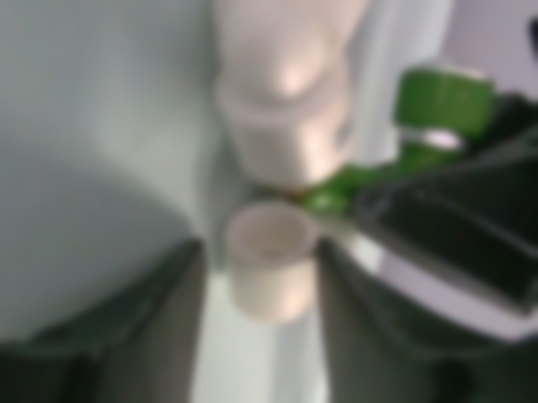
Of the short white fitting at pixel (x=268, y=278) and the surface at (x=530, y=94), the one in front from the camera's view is the short white fitting at pixel (x=268, y=278).
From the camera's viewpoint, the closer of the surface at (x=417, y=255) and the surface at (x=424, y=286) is the surface at (x=417, y=255).
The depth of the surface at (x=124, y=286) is 12 cm.
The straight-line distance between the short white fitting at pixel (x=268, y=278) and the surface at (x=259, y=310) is 2 cm.
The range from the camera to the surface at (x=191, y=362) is 12 cm.
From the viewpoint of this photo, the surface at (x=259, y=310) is 16 cm away.
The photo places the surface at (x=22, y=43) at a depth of 7 cm.
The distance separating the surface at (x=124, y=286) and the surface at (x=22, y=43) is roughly 7 cm.
